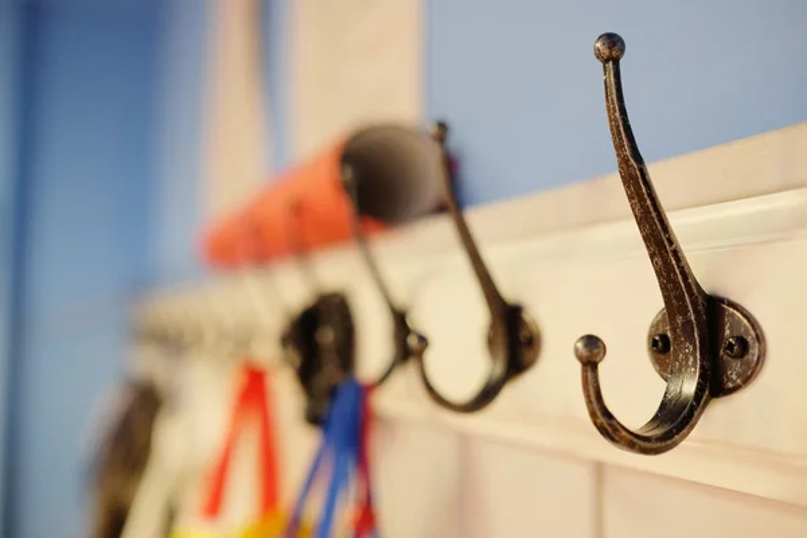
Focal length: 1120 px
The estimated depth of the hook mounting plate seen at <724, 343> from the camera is 14 in.
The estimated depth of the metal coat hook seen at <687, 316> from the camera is 14 in.
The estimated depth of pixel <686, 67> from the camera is 16 in.
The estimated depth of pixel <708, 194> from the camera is 14 in.
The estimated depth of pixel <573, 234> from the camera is 17 in.
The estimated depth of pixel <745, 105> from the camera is 15 in.
